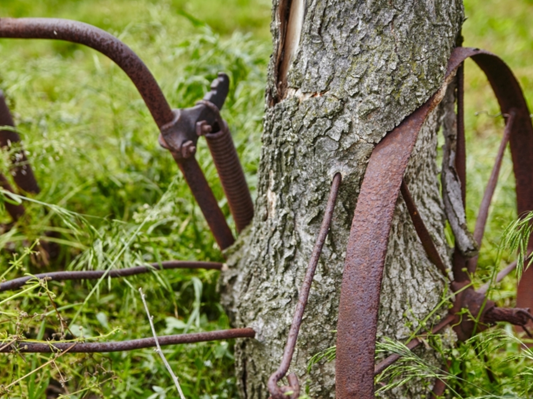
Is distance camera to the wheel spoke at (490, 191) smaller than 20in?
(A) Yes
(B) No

B

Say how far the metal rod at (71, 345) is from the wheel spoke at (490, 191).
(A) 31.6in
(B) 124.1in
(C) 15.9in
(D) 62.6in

A

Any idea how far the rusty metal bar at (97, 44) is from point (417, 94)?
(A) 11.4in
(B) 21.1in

B

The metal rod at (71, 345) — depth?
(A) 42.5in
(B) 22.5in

A

